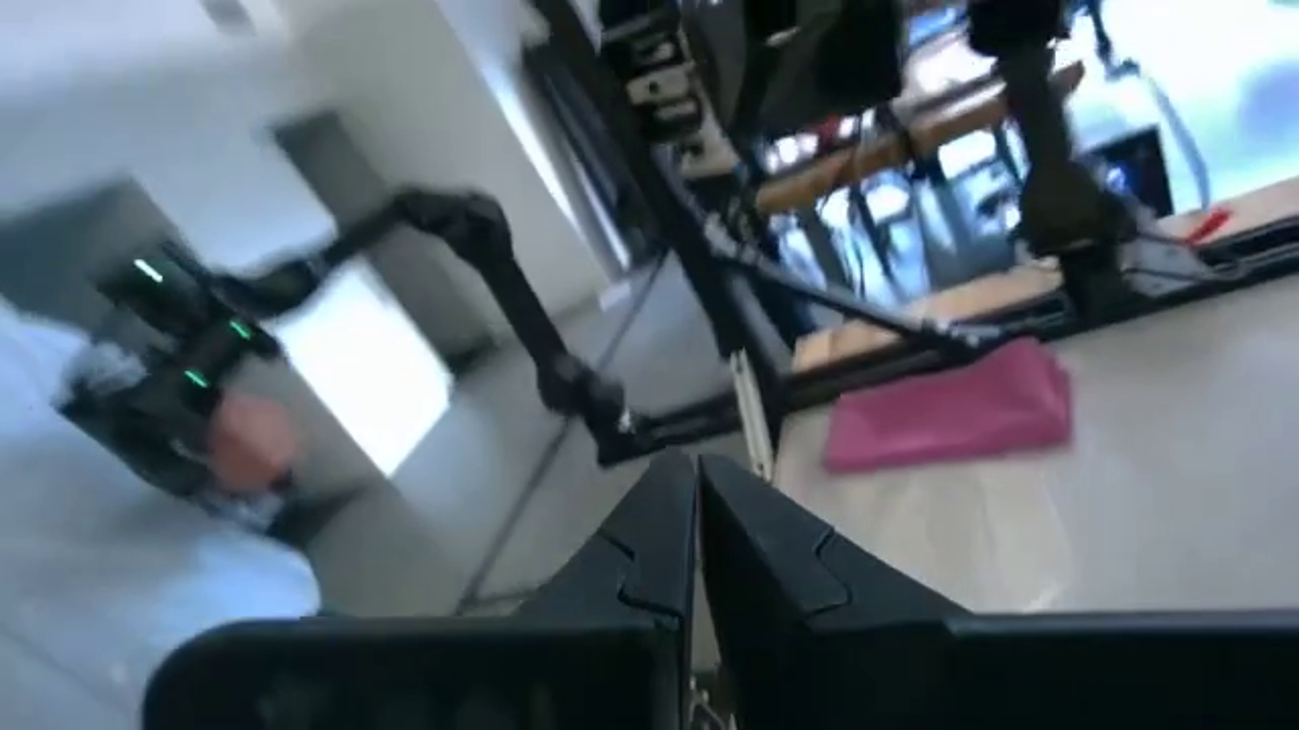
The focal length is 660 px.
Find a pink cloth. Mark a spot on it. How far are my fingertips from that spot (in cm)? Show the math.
Where the fingertips would meet: at (711, 476), depth ≈ 10.9 cm
Pink cloth: at (954, 408), depth ≈ 66.3 cm
Forward = object depth − fingertip depth = 66.3 − 10.9 = 55.4 cm
Right of the fingertips ≈ 29.9 cm
Down from the fingertips ≈ 2.6 cm
Distance = √(forward² + right² + down²) = √(55.4² + 29.9² + 2.6²) = 63.0 cm
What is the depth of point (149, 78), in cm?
332.0
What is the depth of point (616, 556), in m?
0.069
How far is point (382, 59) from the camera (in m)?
4.036
